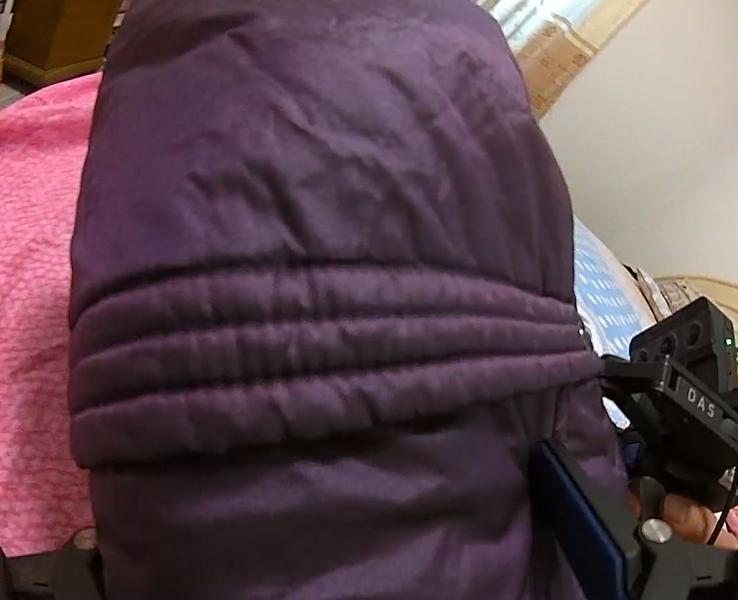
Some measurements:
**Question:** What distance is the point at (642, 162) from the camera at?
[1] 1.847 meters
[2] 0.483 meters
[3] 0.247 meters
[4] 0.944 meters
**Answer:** [1] 1.847 meters

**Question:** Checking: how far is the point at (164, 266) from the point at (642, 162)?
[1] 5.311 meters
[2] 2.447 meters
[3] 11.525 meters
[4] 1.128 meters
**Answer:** [2] 2.447 meters

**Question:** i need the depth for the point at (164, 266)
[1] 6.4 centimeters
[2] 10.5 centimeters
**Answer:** [1] 6.4 centimeters

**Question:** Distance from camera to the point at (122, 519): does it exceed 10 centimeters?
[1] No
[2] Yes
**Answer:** [1] No

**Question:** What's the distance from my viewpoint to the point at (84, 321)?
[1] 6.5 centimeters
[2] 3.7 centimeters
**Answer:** [1] 6.5 centimeters

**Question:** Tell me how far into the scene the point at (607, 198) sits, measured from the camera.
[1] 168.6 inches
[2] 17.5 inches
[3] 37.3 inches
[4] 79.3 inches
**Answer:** [4] 79.3 inches

